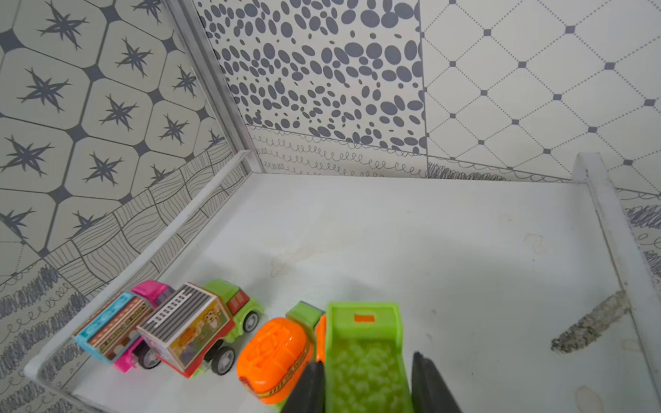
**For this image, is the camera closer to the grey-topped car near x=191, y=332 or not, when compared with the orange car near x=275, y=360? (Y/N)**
N

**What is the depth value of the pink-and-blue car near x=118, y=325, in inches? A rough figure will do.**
7in

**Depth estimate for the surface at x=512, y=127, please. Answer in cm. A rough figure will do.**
32cm

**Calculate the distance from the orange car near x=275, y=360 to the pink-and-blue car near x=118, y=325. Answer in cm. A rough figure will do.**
10cm

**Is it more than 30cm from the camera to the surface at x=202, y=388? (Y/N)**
N

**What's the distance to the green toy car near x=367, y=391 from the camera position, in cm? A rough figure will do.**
9cm

